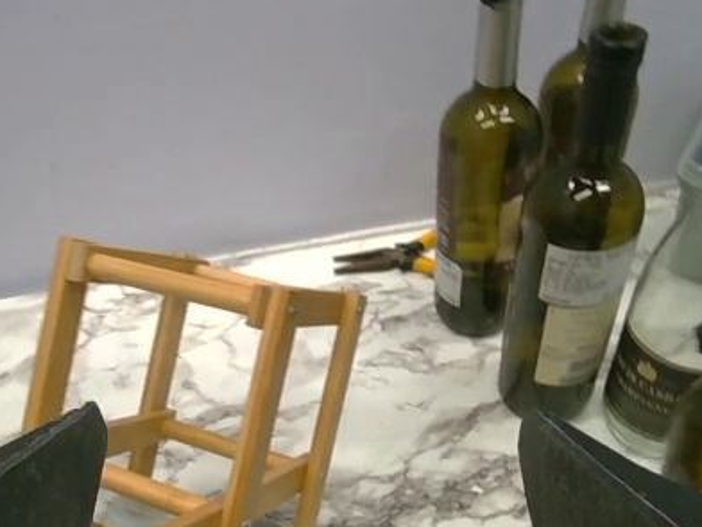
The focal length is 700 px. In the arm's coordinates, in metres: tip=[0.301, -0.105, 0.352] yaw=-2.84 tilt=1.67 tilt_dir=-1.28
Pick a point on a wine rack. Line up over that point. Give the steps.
Wine rack: at (192, 282)
Going straight down, the gripper lands: below the image
Error right in the image ≈ -0.071 m
Error up in the image ≈ 0.167 m
Image right, in the arm's axes = (cos(yaw), sin(yaw)) = (cos(-2.84), sin(-2.84)) = (-0.955, -0.297)
Image up, in the arm's axes = (-sin(yaw), cos(yaw)) = (0.297, -0.955)
Move = error right * image right + error up * image up = -0.071 * (-0.955, -0.297) + 0.167 * (0.297, -0.955) = (0.117, -0.138) m
Goal = tip + move = (0.301, -0.105) + (0.117, -0.138) = (0.418, -0.243) m
Distance to move = sqrt(0.117^2 + (-0.138)^2) = 0.181 m
Lined up before moving (within 0.02 m)? 0.181 >= 0.02, so no
